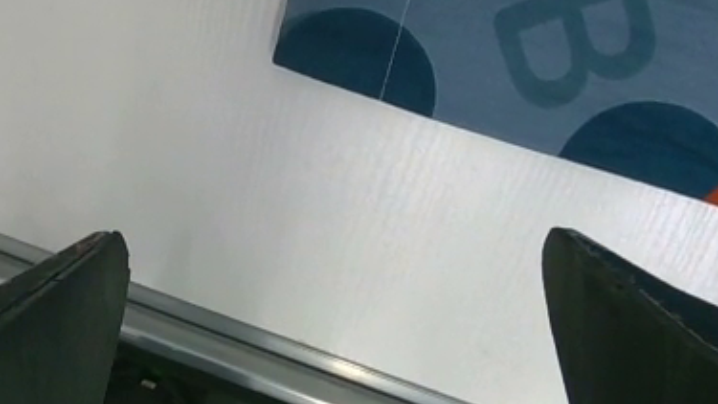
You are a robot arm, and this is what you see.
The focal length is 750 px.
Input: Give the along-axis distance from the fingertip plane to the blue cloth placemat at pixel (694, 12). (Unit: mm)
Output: 140
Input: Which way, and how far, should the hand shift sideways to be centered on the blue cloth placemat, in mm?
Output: right: 135
